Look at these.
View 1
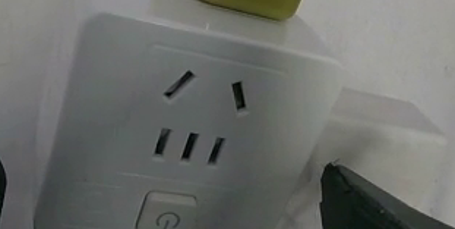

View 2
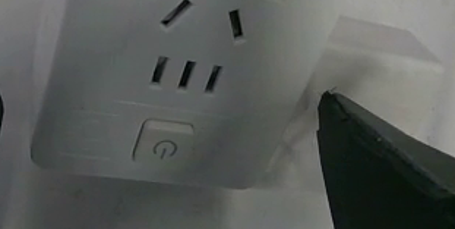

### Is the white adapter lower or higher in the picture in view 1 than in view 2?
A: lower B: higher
A: lower

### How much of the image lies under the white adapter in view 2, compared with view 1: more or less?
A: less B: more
B: more

